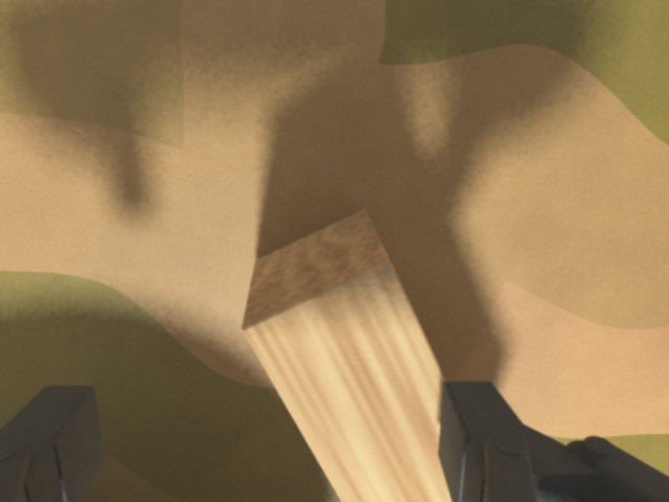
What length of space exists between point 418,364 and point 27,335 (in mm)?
113

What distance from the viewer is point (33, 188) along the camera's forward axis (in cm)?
15.5

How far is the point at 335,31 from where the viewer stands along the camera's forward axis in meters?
0.148

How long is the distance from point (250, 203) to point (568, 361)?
0.108 metres

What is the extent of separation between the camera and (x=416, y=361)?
127 millimetres

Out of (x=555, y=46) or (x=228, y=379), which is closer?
(x=555, y=46)

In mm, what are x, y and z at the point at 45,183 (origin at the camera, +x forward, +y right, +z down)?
(155, -76, -18)

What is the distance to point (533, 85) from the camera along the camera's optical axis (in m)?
0.155

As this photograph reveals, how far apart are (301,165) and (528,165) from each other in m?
0.062

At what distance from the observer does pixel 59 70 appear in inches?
5.78

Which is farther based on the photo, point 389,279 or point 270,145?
point 270,145

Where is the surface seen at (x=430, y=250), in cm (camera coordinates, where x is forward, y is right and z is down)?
(16.8, 2.7, 0.0)

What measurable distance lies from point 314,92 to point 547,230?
0.076 meters

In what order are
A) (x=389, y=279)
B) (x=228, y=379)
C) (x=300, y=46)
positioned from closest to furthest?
1. (x=389, y=279)
2. (x=300, y=46)
3. (x=228, y=379)

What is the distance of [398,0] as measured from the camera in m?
0.147

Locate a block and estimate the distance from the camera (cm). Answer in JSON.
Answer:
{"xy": [350, 362], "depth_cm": 12.6}

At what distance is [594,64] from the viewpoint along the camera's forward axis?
0.155m

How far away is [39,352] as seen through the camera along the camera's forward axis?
0.170m
